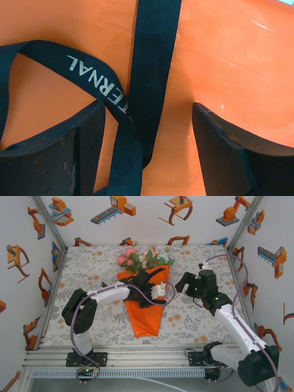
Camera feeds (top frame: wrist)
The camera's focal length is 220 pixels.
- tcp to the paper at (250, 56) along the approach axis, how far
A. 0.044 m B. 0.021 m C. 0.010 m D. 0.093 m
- B
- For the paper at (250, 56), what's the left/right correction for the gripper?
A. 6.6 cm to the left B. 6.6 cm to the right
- B
